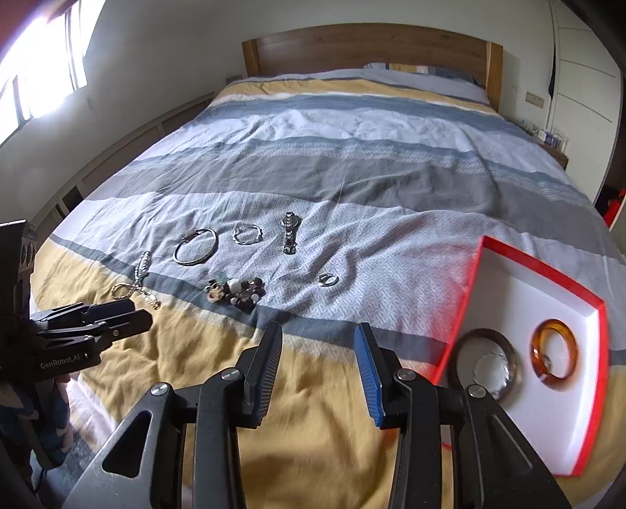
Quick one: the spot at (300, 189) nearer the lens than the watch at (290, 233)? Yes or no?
no
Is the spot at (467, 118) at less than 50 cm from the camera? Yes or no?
no
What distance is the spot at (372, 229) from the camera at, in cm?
28.2 cm
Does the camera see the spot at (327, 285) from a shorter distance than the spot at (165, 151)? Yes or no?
yes
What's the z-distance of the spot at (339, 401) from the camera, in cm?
16.8 cm
